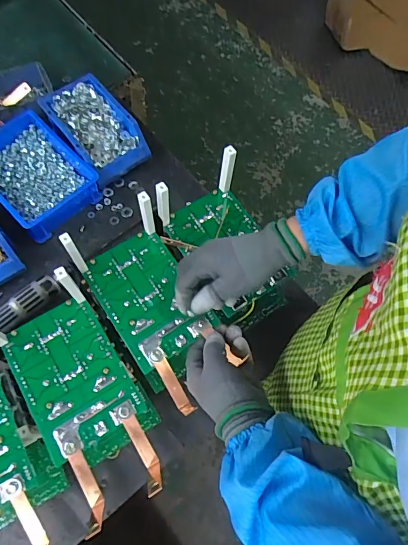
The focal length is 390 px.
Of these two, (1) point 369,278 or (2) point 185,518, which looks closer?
(1) point 369,278

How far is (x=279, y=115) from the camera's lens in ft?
5.538

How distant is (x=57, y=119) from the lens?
0.672 metres

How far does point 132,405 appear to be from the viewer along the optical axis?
449 mm

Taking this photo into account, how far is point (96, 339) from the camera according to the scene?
47.7 centimetres

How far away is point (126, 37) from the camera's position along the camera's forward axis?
5.827 feet

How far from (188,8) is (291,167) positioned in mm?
939

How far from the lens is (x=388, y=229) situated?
0.383m

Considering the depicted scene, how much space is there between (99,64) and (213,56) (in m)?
1.173

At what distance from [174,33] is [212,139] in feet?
1.967

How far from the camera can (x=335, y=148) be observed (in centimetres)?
164.1

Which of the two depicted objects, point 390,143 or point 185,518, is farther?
point 185,518

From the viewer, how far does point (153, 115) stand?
1.626 metres

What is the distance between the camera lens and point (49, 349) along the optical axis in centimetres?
47.1

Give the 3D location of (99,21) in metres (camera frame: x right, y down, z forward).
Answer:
(-0.481, -1.150, 1.804)

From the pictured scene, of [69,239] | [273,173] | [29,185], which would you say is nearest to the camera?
[69,239]

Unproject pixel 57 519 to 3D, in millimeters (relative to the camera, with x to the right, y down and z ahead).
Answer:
(-192, 323, 515)

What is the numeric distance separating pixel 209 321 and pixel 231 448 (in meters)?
0.158

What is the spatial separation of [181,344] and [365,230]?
0.803 ft

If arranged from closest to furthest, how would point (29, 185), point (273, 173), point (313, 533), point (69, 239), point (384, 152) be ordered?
point (313, 533)
point (384, 152)
point (69, 239)
point (29, 185)
point (273, 173)

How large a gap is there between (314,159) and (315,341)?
131.5cm

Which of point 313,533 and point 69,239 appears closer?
point 313,533

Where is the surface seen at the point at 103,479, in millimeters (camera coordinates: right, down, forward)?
(-136, 280, 533)
